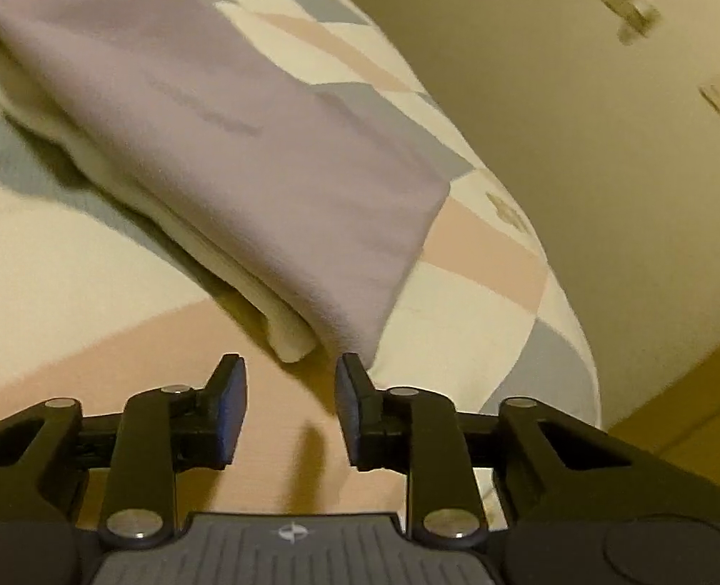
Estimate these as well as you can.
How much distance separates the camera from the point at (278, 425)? 7.1 inches
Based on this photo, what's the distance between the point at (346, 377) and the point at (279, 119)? 7.9 inches
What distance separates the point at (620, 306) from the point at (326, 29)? 43.0 inches
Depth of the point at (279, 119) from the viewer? 11.1 inches
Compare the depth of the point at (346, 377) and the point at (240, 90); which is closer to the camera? the point at (346, 377)
